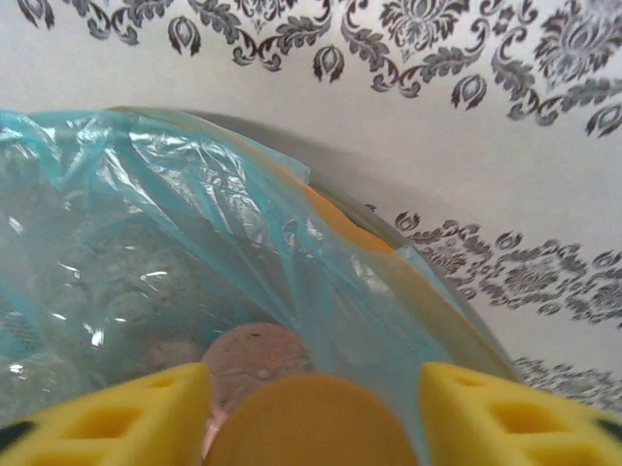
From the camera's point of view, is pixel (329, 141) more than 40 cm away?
nope
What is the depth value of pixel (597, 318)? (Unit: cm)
approximately 26.1 cm
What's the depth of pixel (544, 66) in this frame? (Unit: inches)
approximately 5.8 in
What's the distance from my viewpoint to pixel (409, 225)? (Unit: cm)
approximately 21.6 cm
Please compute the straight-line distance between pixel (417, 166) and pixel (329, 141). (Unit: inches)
approximately 1.8 in
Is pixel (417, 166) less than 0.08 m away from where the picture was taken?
nope
